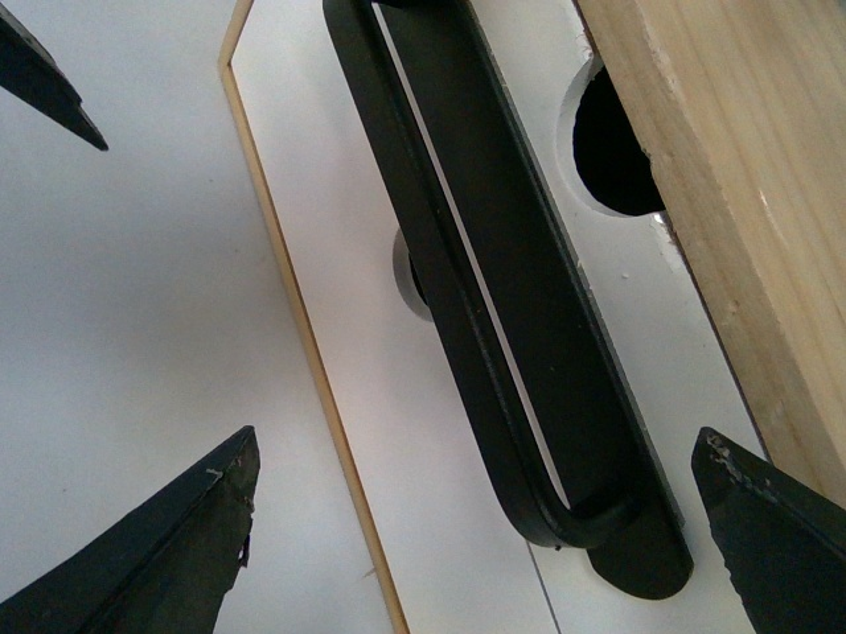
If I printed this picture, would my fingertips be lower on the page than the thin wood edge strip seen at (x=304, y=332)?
Yes.

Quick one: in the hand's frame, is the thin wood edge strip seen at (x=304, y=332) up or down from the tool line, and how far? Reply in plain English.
Go 2.7 in down.

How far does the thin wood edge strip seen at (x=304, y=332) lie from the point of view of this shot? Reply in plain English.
Close to 10.6 in.

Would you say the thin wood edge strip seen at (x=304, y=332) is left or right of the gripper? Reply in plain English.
Hmm, left.

